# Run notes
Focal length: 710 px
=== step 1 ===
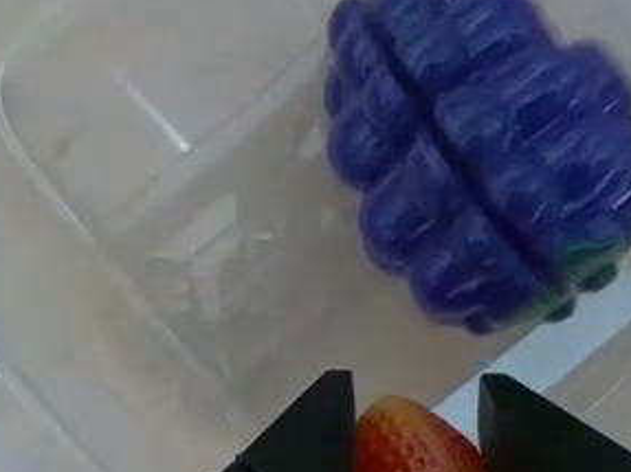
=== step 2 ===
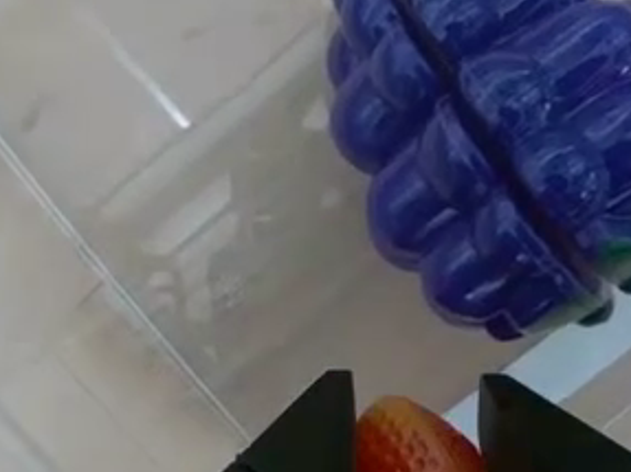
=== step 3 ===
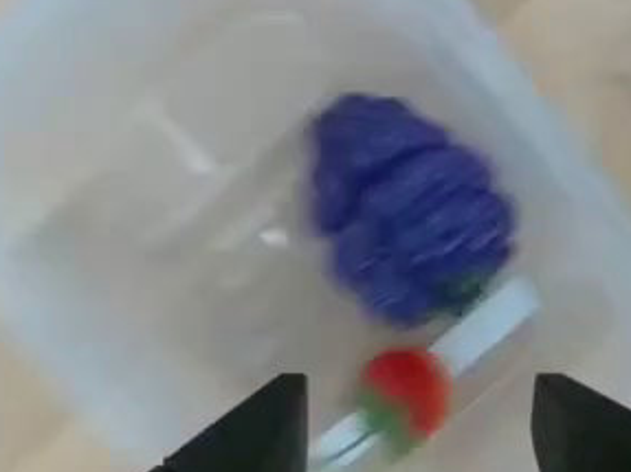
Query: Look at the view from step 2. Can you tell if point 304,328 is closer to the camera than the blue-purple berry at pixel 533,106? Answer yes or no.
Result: No.
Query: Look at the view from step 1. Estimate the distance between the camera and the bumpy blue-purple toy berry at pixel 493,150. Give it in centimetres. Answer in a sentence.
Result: Relative to the camera, the bumpy blue-purple toy berry at pixel 493,150 sits at a depth of 9.8 centimeters.
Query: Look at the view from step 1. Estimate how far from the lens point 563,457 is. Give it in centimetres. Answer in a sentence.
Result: Point 563,457 appears at a camera distance of 7.3 centimeters.
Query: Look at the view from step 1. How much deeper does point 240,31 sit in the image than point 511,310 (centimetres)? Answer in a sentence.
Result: Along the depth axis, point 240,31 lies beyond point 511,310 by 3.9 centimeters.
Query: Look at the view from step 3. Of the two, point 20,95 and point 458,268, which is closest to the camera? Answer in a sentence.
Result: Weighing point 20,95 against point 458,268 for camera distance, the nearer is point 458,268.
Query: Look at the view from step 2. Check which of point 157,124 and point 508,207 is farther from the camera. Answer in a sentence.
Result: Of point 157,124 and point 508,207, the more remote from the camera is point 157,124.
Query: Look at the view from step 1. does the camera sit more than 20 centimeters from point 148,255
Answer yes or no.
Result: No.
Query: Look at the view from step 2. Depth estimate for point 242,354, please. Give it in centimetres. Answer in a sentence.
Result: The distance from the camera to point 242,354 is 13.0 centimeters.
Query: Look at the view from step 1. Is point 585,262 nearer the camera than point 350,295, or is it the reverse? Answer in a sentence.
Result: Between point 585,262 and point 350,295, the one more in the foreground is point 585,262.
